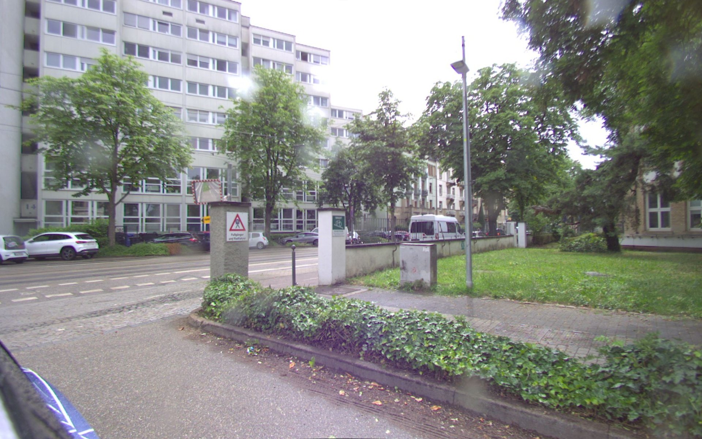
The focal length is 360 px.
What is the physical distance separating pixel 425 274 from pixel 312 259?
1328 centimetres

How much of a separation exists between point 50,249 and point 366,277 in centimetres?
1982

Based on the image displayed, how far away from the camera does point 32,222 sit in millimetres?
29598

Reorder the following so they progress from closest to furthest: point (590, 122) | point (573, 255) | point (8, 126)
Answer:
point (590, 122) → point (573, 255) → point (8, 126)

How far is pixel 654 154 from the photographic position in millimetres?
14005

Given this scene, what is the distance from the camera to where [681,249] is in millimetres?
18041

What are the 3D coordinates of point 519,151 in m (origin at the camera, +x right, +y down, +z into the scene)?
(13.71, -5.11, 28.76)

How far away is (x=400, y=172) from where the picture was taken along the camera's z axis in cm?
1984

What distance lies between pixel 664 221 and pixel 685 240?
9.05 metres

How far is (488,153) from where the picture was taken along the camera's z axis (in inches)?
1251

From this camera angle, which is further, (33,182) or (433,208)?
(433,208)

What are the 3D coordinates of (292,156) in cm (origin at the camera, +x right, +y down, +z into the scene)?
(-538, -614, 3697)

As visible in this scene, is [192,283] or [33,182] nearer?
[192,283]

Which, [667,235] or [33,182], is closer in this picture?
[667,235]

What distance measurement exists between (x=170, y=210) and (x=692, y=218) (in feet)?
135

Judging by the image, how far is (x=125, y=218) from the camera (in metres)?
34.5

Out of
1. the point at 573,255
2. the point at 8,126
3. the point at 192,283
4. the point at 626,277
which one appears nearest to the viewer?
the point at 626,277

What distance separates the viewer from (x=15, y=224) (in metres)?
29.2

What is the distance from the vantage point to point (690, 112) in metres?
6.56

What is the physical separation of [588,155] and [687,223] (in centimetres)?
680

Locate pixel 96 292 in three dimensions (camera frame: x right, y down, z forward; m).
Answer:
(-6.87, 1.98, 10.06)

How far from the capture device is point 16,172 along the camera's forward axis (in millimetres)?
29841

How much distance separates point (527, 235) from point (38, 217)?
38717 mm
